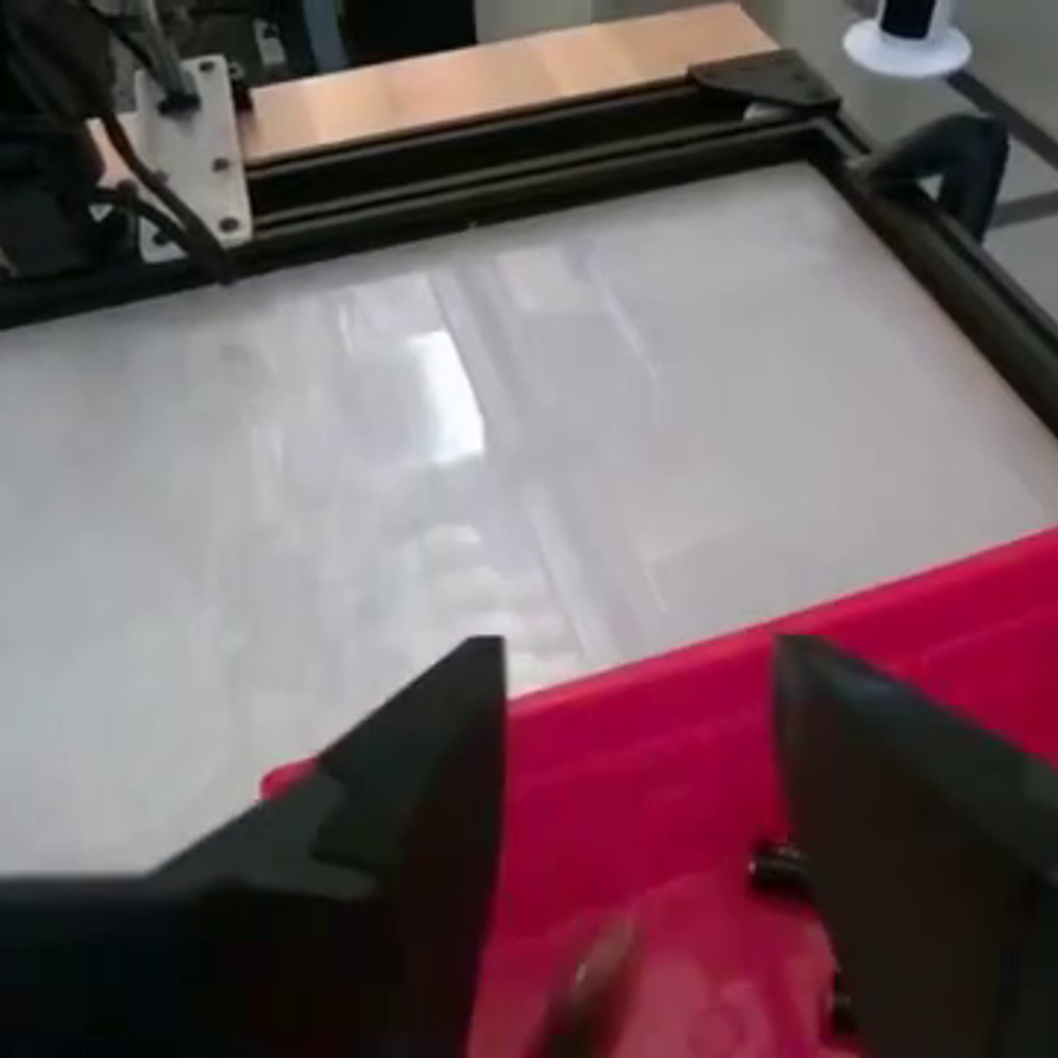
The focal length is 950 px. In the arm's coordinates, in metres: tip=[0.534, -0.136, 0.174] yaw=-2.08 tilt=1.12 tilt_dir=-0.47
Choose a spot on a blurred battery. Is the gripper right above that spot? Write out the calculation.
Blurred battery: at (598, 956)
Where the gripper would land: below the picture
Offset right in the picture ≈ -0.008 m
Offset up in the picture ≈ 0.025 m
Picture right, in the arm's axes = (cos(yaw), sin(yaw)) = (cos(-2.08), sin(-2.08)) = (-0.487, -0.873)
Picture up, in the arm's axes = (-sin(yaw), cos(yaw)) = (0.873, -0.487)
Move = offset right · picture right + offset up · picture up = -0.008 · (-0.487, -0.873) + 0.025 · (0.873, -0.487) = (0.026, -0.005) m
New position = tip + move = (0.534, -0.136) + (0.026, -0.005) = (0.560, -0.141) m
Length of the move = √(0.026² + (-0.005)²) = 0.026 m
Lined up (within 0.02 m)? 0.026 ≥ 0.02, so no
